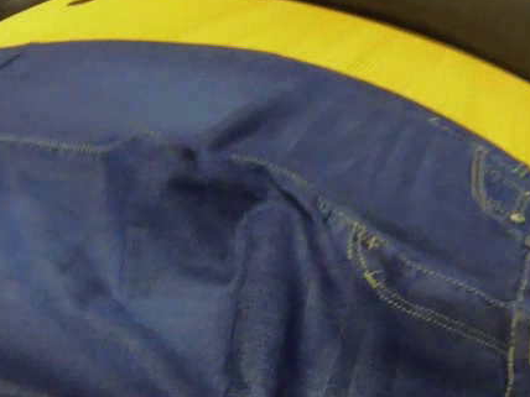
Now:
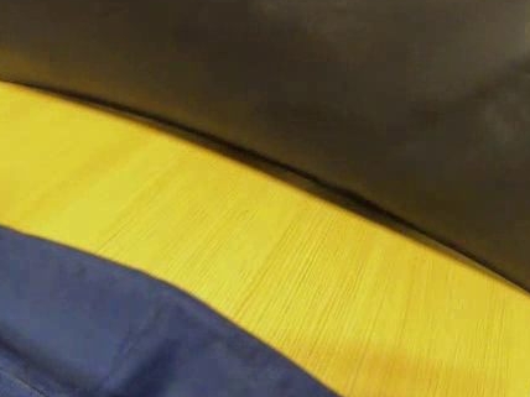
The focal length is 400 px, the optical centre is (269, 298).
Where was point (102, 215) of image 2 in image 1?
[245, 28]
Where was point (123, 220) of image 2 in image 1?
[261, 30]
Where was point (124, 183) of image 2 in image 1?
[254, 17]
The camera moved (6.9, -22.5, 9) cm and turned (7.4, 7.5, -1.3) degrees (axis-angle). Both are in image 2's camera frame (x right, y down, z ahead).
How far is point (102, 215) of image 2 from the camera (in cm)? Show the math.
In image 1: (245, 28)
Lens distortion: too large to triangulate
Depth ~ 30.7 cm
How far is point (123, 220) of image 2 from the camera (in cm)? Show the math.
In image 1: (261, 30)
Lens distortion: too large to triangulate
Depth ~ 30.9 cm
